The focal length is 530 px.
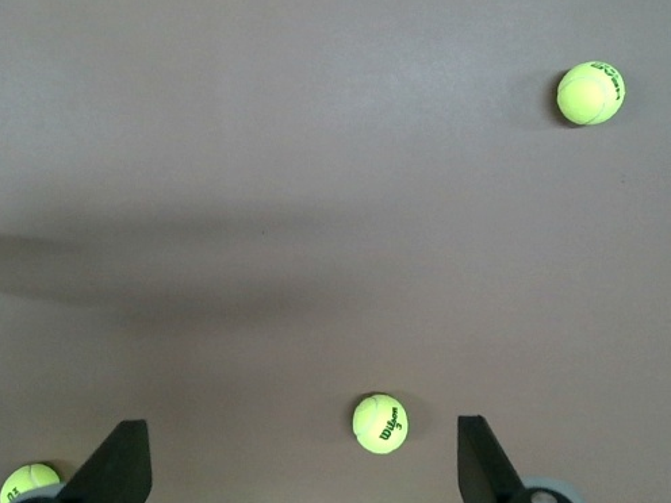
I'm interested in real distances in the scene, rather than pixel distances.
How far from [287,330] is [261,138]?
0.786ft

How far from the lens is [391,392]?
26.74 inches

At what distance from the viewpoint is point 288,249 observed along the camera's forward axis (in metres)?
0.642

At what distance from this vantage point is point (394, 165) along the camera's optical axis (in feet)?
2.020

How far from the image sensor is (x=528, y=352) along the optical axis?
66.3 cm

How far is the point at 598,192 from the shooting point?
0.616m

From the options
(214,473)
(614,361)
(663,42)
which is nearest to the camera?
(663,42)

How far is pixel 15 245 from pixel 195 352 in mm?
259

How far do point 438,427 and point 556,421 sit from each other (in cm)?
15.3

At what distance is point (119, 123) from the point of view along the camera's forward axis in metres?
0.612

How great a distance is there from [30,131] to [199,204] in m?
0.218

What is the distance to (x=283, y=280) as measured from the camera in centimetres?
65.1

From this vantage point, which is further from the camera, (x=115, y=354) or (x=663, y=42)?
(x=115, y=354)

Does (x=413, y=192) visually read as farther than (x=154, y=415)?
No

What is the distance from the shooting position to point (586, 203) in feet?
2.030

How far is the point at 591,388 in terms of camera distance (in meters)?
0.671

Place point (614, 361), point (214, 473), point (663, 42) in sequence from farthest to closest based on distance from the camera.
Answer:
point (214, 473)
point (614, 361)
point (663, 42)

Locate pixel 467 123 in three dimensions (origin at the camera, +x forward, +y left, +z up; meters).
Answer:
(0.602, -0.153, 0.149)

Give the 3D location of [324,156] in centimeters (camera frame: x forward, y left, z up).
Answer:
(61.5, 1.3, 11.3)

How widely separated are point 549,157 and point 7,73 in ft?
2.109

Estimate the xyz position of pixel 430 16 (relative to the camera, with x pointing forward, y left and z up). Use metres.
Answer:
(0.577, -0.107, 0.264)

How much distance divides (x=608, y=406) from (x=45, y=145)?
77.4 cm
